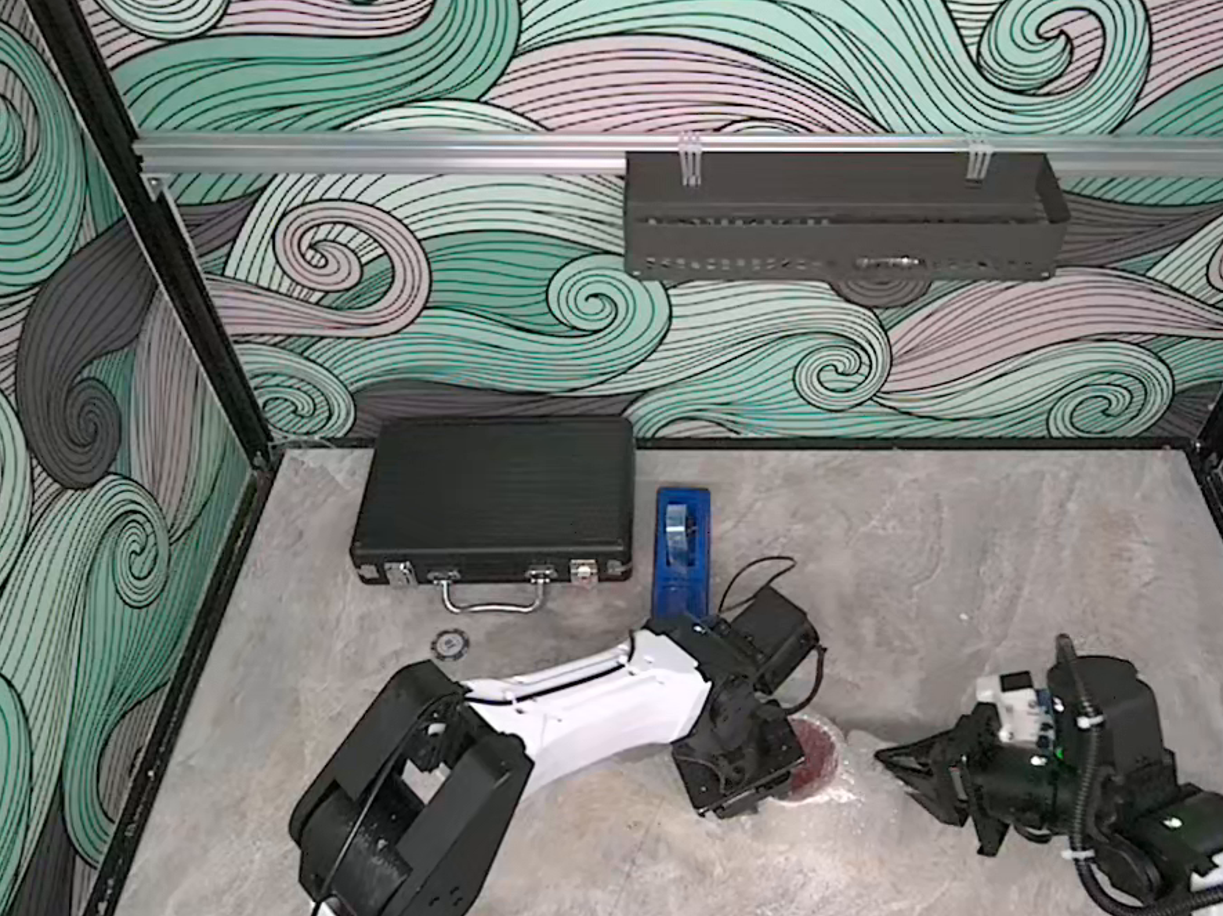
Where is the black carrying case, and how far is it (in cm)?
(558, 507), 110.1 cm
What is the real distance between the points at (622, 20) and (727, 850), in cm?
75.5
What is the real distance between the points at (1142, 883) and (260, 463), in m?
1.09
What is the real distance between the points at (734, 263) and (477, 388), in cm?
37.6
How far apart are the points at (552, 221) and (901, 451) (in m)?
0.50
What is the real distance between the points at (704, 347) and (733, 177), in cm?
23.5
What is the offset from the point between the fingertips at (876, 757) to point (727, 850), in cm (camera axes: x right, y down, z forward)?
-11.7, 10.6, 9.6
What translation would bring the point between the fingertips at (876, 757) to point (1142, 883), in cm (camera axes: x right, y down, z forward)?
12.0, 2.7, -20.9
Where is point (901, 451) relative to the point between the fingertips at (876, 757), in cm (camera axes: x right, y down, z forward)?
11.2, -28.1, 43.3
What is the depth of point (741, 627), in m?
0.76
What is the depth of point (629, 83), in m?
0.95
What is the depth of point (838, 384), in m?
1.23
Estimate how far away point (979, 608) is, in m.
1.08
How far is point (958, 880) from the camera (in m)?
0.89
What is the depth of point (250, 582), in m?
1.11
